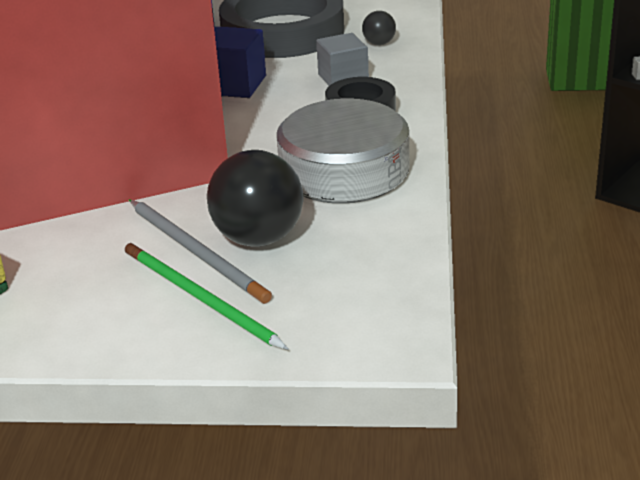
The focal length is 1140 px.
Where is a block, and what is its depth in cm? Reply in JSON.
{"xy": [240, 60], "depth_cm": 82.8}
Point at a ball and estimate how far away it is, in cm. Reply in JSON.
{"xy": [379, 27], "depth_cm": 89.6}
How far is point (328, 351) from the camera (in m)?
0.590
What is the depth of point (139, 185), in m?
0.725
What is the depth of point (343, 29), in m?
0.935
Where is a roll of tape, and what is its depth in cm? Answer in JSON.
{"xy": [289, 33], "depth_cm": 89.3}
